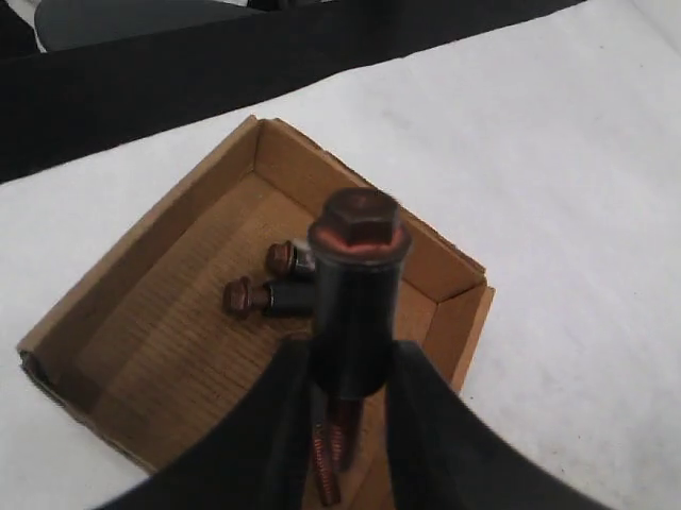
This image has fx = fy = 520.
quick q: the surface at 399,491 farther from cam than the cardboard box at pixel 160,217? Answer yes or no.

No.

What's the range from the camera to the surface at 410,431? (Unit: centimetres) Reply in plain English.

The depth of the surface at 410,431 is 9.0 centimetres.

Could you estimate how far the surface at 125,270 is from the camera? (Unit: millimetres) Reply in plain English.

The distance from the camera to the surface at 125,270 is 221 millimetres.

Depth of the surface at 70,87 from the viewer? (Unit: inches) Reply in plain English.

The distance between the lens and the surface at 70,87 is 11.1 inches.

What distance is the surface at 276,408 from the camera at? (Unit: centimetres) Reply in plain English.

The surface at 276,408 appears at a camera distance of 8.6 centimetres.

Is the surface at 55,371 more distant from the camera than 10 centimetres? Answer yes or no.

Yes.

